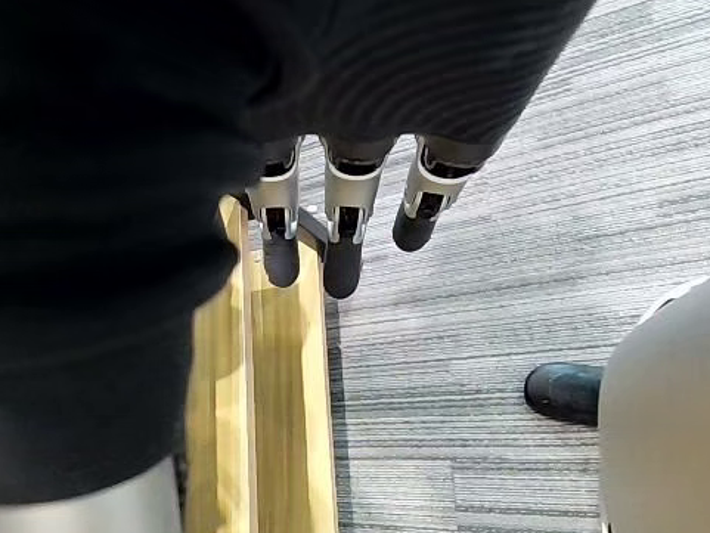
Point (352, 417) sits 603 mm from the camera.
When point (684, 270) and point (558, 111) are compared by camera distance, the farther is point (558, 111).
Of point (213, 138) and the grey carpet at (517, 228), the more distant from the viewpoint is the grey carpet at (517, 228).
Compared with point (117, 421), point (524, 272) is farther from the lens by 521 mm.
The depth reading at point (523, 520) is 507 mm.
